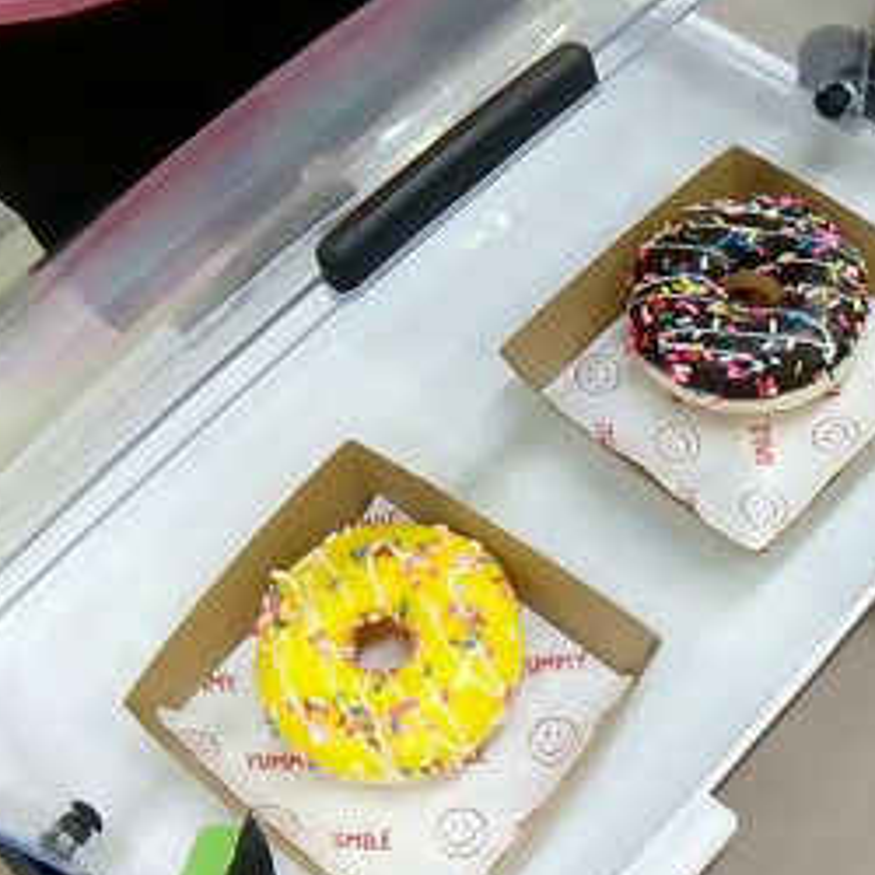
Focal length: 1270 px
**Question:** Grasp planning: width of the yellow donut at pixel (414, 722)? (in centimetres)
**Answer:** around 9.2 centimetres

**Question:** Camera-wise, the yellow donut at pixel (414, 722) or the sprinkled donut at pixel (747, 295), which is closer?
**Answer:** the yellow donut

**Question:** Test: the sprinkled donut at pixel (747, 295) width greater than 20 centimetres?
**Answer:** no

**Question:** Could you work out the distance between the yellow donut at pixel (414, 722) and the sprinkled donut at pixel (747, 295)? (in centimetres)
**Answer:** around 19.9 centimetres

